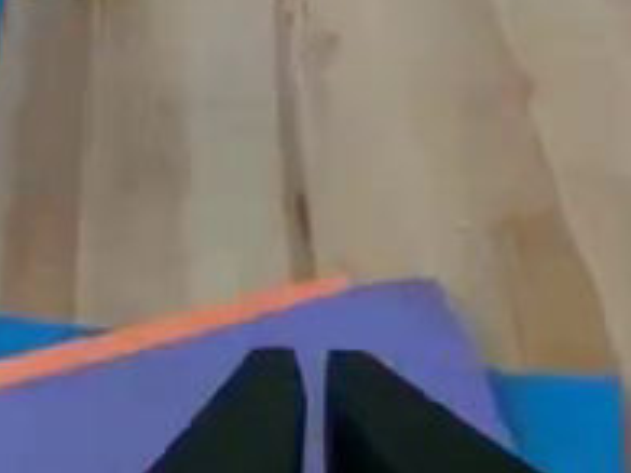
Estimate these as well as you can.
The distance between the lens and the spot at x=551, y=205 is 394 mm.
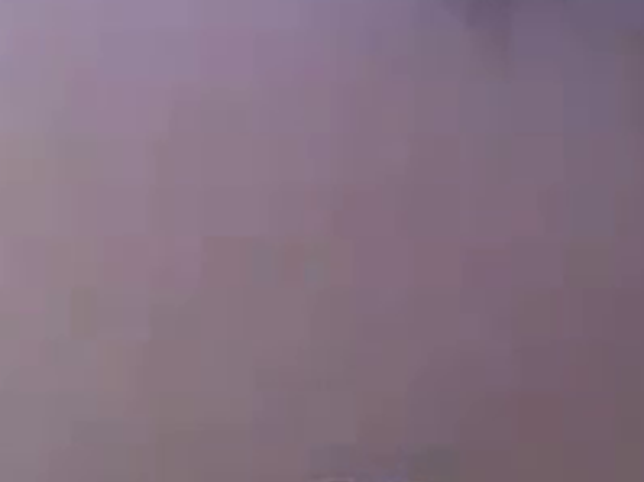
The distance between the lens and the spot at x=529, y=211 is 126 mm.
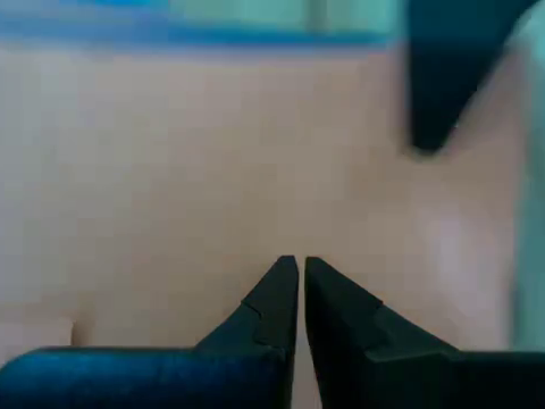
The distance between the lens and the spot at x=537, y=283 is 174 mm.
